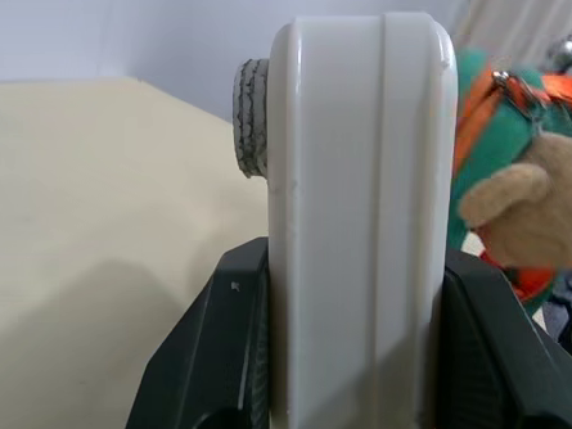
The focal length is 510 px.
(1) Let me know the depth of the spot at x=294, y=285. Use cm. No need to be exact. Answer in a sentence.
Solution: The scene depth at the spot at x=294, y=285 is 7 centimetres.
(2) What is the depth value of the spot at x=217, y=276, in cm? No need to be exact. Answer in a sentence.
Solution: The z-distance from the camera to the spot at x=217, y=276 is 7 centimetres.
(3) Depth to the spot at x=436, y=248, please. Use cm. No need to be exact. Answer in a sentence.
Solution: The spot at x=436, y=248 is at a depth of 7 centimetres.
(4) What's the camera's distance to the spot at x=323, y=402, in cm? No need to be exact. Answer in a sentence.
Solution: From the viewpoint of this photo, the spot at x=323, y=402 is 7 centimetres away.
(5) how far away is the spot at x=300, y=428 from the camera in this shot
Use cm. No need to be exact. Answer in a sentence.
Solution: The spot at x=300, y=428 has a depth from the camera of 7 centimetres.
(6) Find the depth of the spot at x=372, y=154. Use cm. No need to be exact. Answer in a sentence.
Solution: The spot at x=372, y=154 has a depth from the camera of 7 centimetres.
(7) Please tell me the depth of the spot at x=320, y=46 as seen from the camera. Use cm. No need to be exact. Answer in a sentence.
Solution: The estimated depth of the spot at x=320, y=46 from the camera is 7 centimetres.
